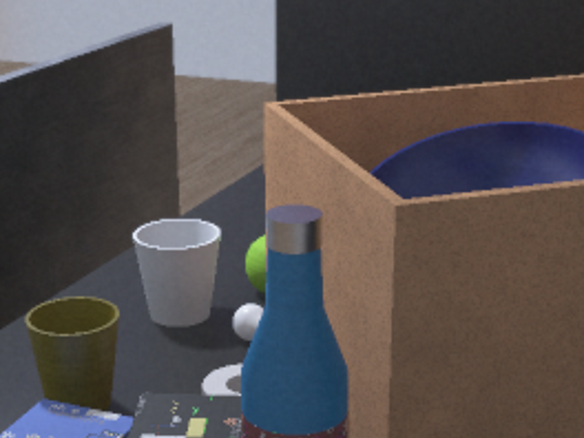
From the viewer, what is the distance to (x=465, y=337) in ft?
2.263

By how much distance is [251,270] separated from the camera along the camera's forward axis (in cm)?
105.9

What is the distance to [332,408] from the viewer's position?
2.017 ft

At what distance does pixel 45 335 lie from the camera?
0.820m

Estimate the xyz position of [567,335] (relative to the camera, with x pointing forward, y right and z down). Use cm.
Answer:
(71.2, 16.8, 7.2)

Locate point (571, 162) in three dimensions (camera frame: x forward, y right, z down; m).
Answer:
(0.848, 0.203, -0.041)

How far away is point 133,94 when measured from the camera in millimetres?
1508

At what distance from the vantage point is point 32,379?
2.998 feet

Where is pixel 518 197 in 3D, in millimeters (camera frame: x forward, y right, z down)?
(670, 130, -12)

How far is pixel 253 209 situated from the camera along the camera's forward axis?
4.322 ft

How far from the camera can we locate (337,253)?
0.751 meters

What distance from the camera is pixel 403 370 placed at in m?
0.684
